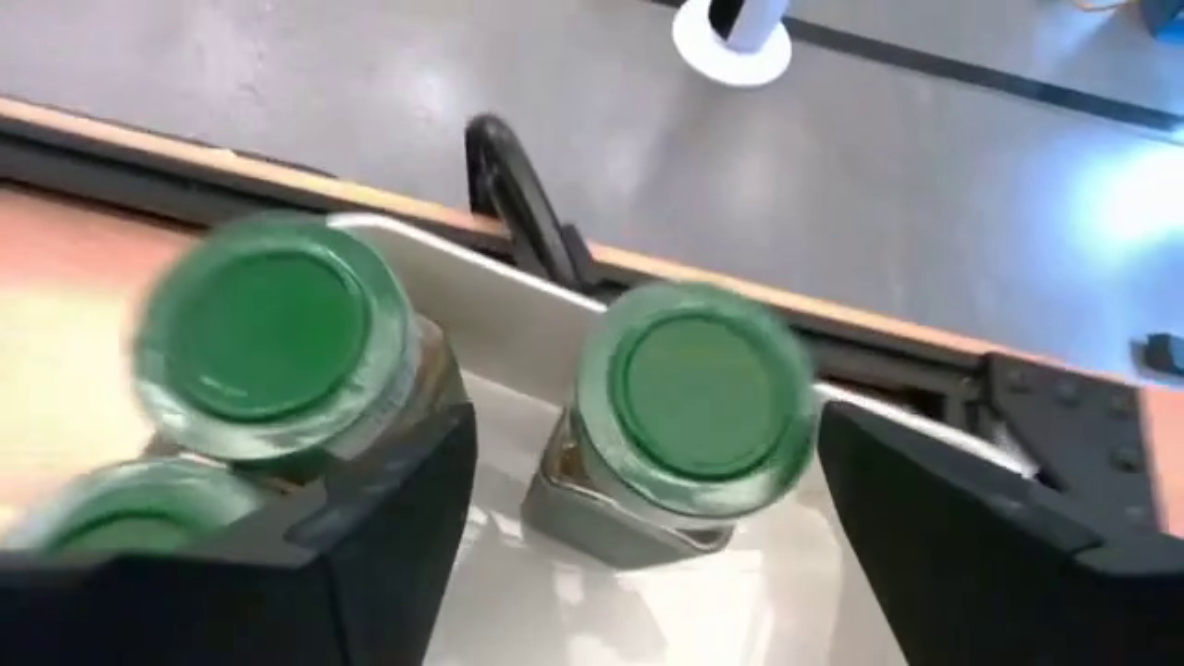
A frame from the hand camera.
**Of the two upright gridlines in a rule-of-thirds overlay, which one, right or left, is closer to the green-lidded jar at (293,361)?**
Left.

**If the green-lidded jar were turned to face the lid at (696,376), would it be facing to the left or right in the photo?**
Right.

